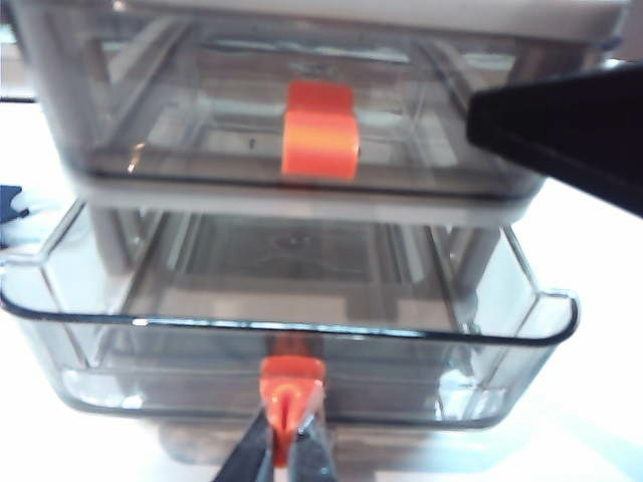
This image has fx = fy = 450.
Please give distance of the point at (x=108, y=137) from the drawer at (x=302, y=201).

5.2 centimeters.

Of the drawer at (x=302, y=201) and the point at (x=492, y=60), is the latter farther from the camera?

No.

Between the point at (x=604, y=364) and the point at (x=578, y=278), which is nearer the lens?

The point at (x=604, y=364).

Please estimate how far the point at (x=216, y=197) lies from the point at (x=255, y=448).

6.7 centimeters.

